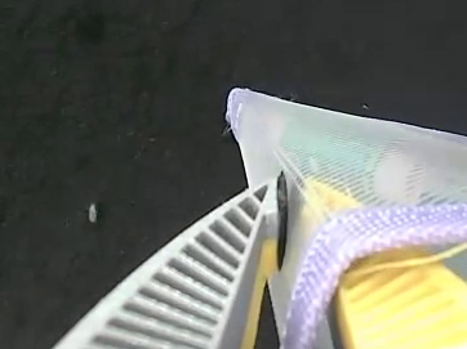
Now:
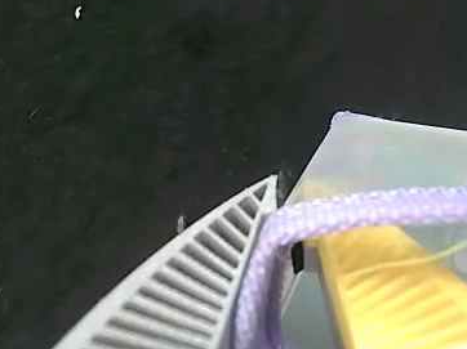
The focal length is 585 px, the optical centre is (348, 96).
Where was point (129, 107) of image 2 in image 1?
[27, 101]
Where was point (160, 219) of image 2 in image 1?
[75, 209]
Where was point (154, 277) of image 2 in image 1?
on the gripper
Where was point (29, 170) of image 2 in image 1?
out of view
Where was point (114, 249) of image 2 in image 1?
[29, 243]
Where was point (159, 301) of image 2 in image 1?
on the gripper
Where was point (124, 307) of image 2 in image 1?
on the gripper
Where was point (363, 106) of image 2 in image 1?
[271, 71]
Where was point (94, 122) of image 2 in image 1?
out of view
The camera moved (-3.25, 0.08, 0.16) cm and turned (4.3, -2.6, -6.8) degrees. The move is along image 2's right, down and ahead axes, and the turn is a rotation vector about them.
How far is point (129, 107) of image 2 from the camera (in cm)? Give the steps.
Match in image 1: (27, 101)
Lens distortion: small
Without the rotation = (27, 101) rotated by (-4.3, 2.6, 6.8) degrees = (59, 109)
Disparity in x = 59 - 129 = -70 px
Pixels from centre = 59 - 348 = -289 px
Depth = (focal length · move right - pixels from centre · move ahead) / disparity = (585 · (-3.25) - (-289) · 0.16) / (-70) = (-1901.25 - (-46.24)) / (-70) = -1855.01 / (-70) = 26.5 cm
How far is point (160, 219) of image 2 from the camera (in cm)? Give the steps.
Match in image 1: (75, 209)
Lens distortion: small
Without the rotation = (75, 209) rotated by (-4.3, 2.6, 6.8) degrees = (89, 221)
Disparity in x = 89 - 160 = -71 px
Pixels from centre = 89 - 348 = -259 px
Depth = (focal length · move right - pixels from centre · move ahead) / disparity = (585 · (-3.25) - (-259) · 0.16) / (-71) = (-1901.25 - (-41.44)) / (-71) = -1859.81 / (-71) = 26.2 cm
